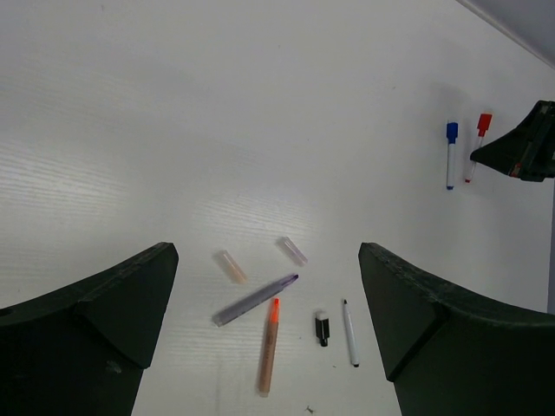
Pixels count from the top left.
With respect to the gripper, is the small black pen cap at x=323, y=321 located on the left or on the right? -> right
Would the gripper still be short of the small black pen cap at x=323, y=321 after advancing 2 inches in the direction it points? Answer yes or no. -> yes
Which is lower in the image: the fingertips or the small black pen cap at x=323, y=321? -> the small black pen cap at x=323, y=321
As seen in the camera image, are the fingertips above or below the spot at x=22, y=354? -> above
